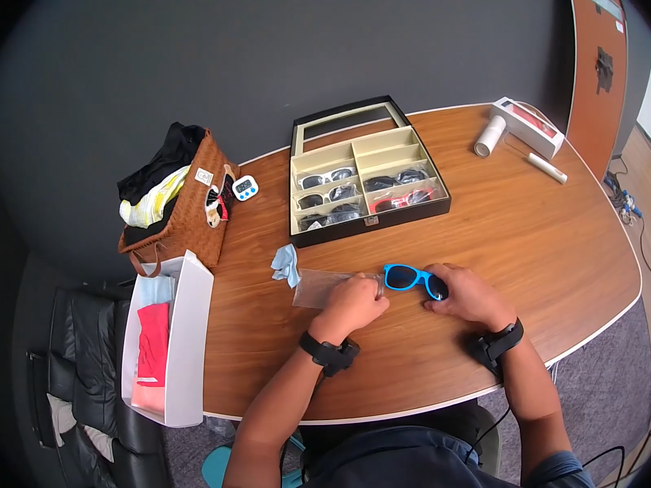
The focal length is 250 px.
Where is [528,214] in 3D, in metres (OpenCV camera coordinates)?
(0.433, -0.061, 0.403)

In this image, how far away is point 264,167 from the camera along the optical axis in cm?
71.2

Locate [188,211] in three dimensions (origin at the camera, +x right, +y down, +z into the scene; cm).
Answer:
(-30.2, -7.0, 49.2)

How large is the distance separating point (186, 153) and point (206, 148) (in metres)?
0.06

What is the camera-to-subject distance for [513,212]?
1.372 ft

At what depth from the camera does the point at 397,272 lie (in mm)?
459

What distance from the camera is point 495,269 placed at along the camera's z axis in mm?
387

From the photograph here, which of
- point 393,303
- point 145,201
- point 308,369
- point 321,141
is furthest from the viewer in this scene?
point 321,141

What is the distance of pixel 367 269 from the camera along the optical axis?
0.47m

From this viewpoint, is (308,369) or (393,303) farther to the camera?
(393,303)

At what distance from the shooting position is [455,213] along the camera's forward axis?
1.520ft

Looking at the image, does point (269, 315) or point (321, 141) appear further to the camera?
point (321, 141)

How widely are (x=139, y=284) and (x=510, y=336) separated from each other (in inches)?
30.91

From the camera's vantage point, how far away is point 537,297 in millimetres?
328

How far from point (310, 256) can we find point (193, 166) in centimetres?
36.4

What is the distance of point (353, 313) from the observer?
35.5cm

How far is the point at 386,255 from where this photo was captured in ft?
1.56

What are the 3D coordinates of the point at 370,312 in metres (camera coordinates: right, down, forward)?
(0.068, 0.106, 0.372)

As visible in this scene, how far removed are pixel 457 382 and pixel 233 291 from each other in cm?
49.4

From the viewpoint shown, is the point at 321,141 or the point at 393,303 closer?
the point at 393,303

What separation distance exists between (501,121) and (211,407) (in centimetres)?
98.7

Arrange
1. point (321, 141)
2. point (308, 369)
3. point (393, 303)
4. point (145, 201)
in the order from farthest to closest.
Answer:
point (321, 141)
point (145, 201)
point (393, 303)
point (308, 369)

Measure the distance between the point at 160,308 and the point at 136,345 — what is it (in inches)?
6.09
